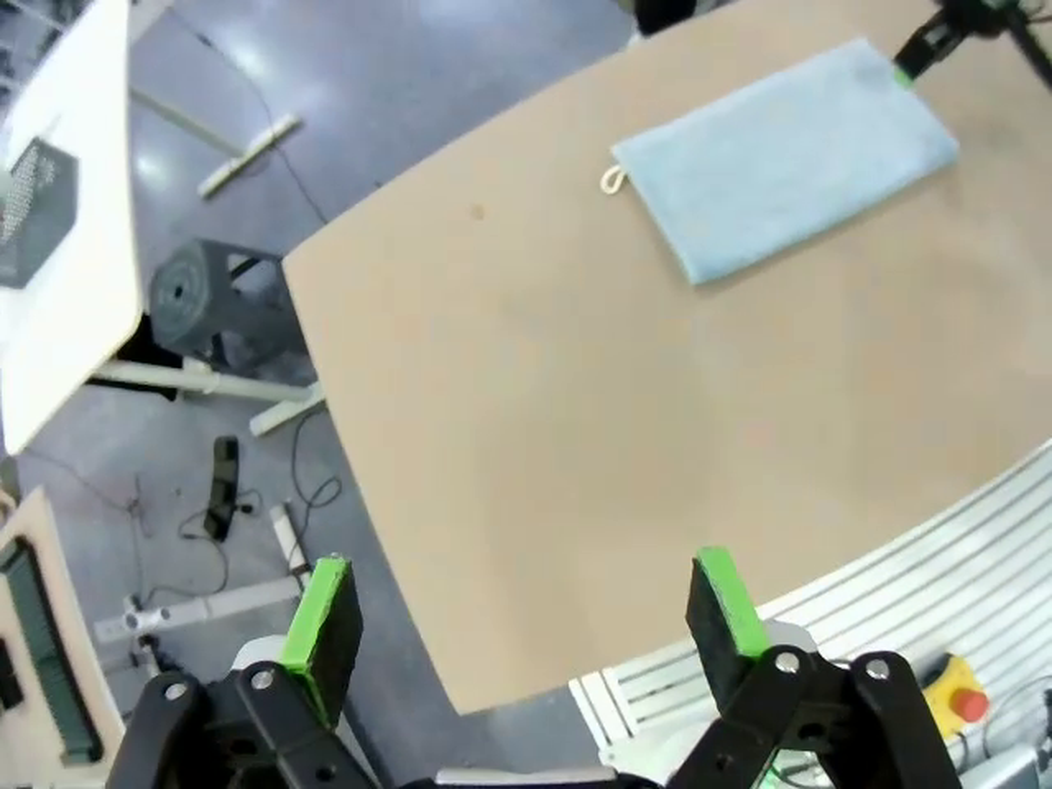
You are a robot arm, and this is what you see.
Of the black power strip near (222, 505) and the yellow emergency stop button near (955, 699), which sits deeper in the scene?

black power strip

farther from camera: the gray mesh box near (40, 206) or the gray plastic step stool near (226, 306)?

gray plastic step stool

